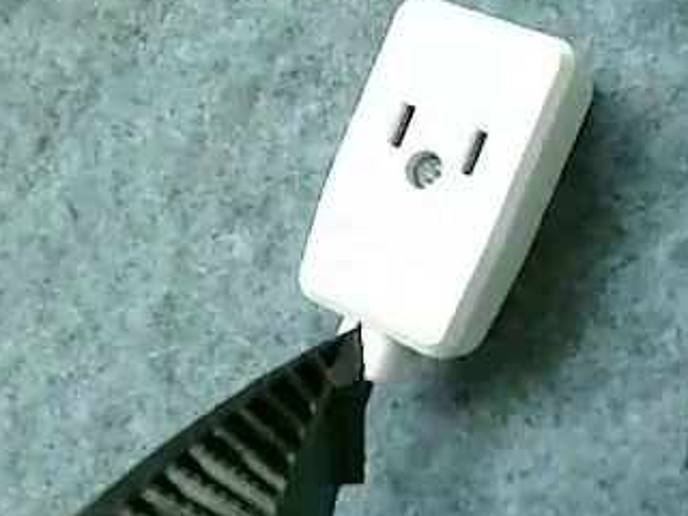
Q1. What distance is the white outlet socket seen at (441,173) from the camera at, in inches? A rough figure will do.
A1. It's roughly 6 in from the lens.

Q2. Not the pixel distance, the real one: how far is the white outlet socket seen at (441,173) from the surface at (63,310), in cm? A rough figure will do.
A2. Around 9 cm, point to point.

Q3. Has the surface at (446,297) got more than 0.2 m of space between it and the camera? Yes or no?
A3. no

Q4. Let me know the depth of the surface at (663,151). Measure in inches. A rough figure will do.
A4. Approximately 6 in.

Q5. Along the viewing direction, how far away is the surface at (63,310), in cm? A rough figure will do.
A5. The surface at (63,310) sits about 19 cm away.

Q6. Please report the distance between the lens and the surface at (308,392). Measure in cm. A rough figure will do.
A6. Approximately 12 cm.

